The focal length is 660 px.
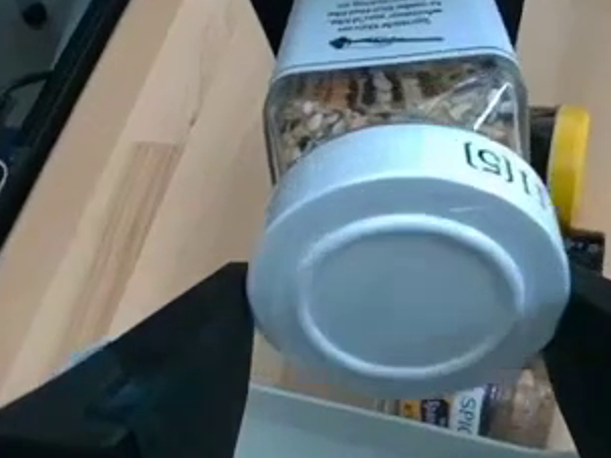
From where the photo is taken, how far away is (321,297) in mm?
90

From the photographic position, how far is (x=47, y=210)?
1.273ft

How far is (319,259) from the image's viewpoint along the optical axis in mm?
86

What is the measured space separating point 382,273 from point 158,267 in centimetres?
27.1

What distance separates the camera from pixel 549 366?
10.0 centimetres

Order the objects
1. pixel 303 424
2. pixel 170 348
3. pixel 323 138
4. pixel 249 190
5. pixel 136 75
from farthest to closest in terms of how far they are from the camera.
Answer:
pixel 136 75 → pixel 249 190 → pixel 303 424 → pixel 323 138 → pixel 170 348

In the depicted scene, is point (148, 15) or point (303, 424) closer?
point (303, 424)

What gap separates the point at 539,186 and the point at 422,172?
0.067ft

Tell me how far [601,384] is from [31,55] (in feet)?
6.753

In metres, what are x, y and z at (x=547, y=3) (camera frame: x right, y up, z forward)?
(0.131, 0.122, 0.343)

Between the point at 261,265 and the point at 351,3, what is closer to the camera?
the point at 261,265

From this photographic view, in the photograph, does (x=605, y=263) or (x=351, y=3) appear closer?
(x=351, y=3)

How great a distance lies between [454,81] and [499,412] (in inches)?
6.05

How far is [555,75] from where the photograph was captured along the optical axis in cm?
32.0

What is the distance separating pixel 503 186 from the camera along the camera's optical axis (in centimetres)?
8.1

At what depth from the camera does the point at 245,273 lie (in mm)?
99

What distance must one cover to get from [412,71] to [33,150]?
0.350 meters

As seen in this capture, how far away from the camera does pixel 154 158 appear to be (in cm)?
38.1

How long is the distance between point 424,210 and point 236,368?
0.033 metres

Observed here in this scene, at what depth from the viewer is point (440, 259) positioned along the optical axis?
0.085m

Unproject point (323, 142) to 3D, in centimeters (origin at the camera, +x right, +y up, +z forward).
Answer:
(0.3, 1.3, 9.4)

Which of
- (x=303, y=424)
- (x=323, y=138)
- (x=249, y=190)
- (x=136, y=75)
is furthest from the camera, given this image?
(x=136, y=75)

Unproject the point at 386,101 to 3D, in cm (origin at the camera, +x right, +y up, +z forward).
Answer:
(1.2, 1.9, 9.7)
